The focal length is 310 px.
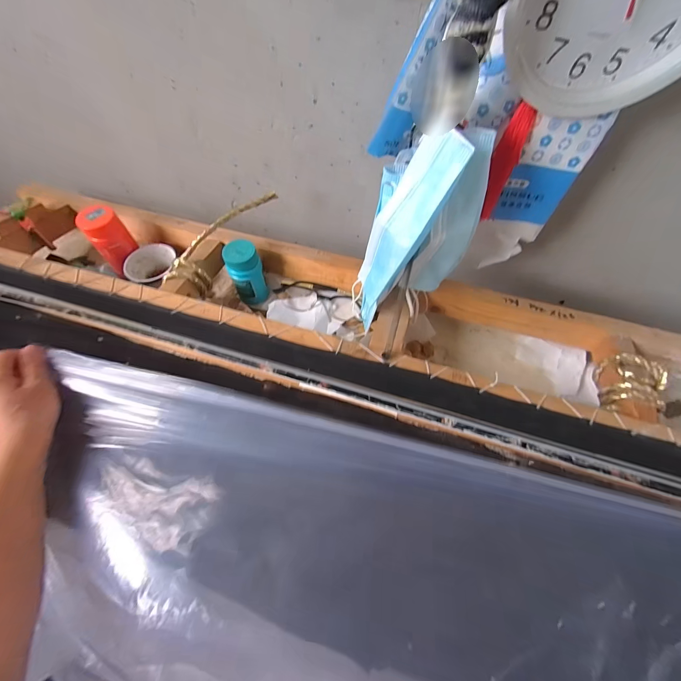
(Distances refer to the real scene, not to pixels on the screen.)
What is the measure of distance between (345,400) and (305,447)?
81 mm

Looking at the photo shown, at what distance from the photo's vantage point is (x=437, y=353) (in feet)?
1.438

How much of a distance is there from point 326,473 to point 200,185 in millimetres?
500

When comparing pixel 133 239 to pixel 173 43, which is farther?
pixel 133 239

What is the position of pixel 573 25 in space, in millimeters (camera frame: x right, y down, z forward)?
(175, -236, 234)

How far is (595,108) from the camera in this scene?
267 millimetres

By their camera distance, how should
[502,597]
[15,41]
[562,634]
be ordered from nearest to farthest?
[562,634] < [502,597] < [15,41]

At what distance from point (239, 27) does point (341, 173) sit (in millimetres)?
186

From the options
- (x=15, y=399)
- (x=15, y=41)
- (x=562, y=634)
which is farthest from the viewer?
(x=15, y=41)

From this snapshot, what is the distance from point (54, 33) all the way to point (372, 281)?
1.620 feet

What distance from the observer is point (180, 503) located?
0.322 metres

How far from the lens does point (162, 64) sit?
1.247ft

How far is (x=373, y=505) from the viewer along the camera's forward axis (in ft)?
1.247

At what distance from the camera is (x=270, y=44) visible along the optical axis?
340mm

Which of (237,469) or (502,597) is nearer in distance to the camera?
(502,597)

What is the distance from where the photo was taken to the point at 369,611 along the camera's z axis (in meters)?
0.332

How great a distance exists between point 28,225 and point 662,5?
2.349ft

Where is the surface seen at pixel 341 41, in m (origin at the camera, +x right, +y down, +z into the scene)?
(0.001, -0.314, 0.327)

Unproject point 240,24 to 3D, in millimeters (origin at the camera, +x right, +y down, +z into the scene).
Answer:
(-107, -338, 333)

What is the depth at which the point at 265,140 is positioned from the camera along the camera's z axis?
429 millimetres

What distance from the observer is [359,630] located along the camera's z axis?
12.82 inches

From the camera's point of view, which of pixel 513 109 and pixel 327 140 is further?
pixel 327 140

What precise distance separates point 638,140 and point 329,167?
1.207ft
